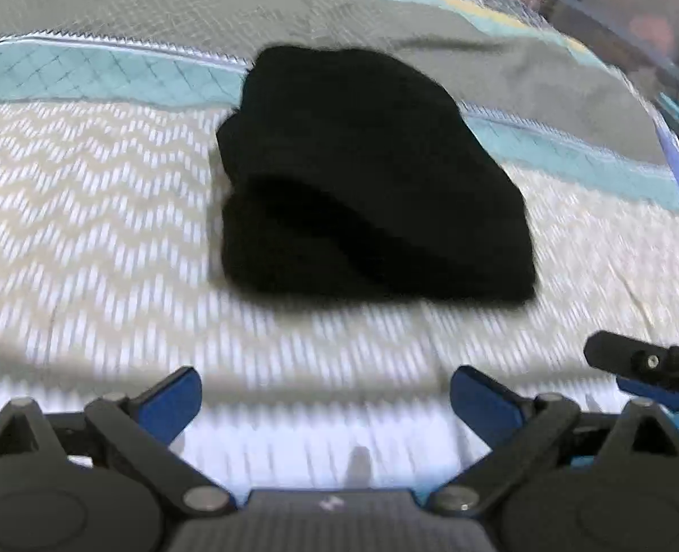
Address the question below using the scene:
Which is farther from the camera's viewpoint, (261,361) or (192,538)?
(261,361)

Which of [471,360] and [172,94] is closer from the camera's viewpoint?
[471,360]

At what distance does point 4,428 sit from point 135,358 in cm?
12.1

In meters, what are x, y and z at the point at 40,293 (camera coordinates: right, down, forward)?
(-0.159, 0.009, 0.184)

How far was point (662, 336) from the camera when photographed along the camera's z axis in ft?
0.999

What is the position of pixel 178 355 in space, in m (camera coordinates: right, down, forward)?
(-0.080, 0.039, 0.197)

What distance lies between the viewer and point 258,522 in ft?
0.175

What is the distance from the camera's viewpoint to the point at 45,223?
21.4 cm

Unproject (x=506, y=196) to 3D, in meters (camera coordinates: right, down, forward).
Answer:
(0.114, -0.053, 0.269)

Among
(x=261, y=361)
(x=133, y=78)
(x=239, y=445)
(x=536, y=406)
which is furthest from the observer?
(x=133, y=78)

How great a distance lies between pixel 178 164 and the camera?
0.285 m

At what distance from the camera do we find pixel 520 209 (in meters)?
0.275

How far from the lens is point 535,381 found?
0.238 meters

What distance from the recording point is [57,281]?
19.3 cm

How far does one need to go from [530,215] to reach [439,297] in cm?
18.6

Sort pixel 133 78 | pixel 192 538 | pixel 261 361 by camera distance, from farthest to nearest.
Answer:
1. pixel 133 78
2. pixel 261 361
3. pixel 192 538

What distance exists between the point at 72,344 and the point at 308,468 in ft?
0.421

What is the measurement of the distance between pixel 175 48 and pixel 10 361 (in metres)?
0.340

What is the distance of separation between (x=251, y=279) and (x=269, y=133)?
0.077 meters

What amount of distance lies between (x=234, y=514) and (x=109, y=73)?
41.1 centimetres

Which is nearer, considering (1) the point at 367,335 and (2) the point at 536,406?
(2) the point at 536,406

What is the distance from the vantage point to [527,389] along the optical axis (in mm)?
233

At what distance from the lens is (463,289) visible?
0.247 metres
